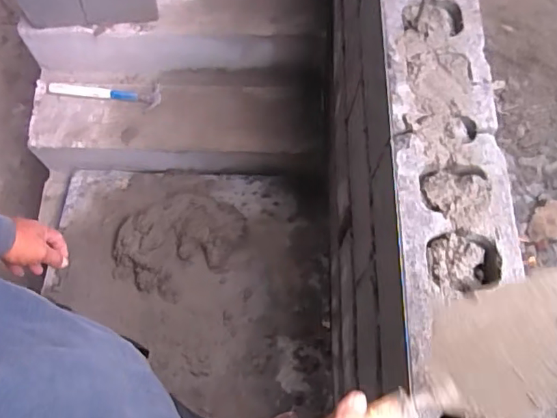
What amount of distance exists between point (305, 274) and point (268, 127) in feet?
1.70

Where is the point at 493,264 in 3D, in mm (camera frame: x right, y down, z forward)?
(290, 76, 703)

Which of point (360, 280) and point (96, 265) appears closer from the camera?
point (360, 280)

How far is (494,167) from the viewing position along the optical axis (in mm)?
737

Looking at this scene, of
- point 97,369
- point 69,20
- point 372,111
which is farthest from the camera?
point 69,20

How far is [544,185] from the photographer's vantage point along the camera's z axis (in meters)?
2.63

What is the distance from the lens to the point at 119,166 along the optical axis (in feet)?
6.04

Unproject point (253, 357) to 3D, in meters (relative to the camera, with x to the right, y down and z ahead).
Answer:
(-0.077, 0.443, 1.493)

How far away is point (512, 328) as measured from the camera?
0.52 m

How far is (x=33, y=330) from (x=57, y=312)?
0.196 feet

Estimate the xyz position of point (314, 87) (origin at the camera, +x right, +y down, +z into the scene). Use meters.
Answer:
(0.130, -0.443, 1.865)

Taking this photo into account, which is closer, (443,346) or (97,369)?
(97,369)

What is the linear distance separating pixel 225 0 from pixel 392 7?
102.8 centimetres

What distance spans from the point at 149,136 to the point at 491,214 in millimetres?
1289

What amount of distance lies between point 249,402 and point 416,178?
100.1cm

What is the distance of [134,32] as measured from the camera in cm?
167.0

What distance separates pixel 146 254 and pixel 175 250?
9.6 cm

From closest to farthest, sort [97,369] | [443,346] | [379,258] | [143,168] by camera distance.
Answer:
[97,369], [443,346], [379,258], [143,168]

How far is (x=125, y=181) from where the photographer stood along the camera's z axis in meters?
1.82

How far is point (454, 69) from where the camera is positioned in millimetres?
813

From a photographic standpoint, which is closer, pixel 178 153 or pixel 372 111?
pixel 372 111

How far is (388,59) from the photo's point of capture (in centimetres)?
81.4

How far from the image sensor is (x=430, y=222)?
709 mm
